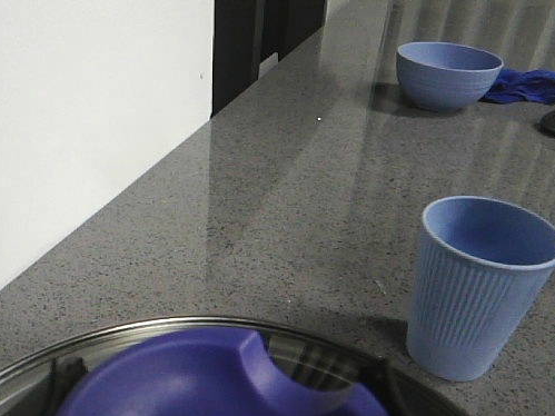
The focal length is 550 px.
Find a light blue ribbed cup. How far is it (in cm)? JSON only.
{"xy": [477, 273], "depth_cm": 32.0}
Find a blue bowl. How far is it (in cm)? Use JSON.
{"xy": [443, 77], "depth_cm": 76.5}
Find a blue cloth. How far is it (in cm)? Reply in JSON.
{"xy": [534, 86], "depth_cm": 88.0}
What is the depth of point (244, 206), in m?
0.56
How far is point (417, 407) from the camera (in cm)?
10.8
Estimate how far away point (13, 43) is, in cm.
38.1
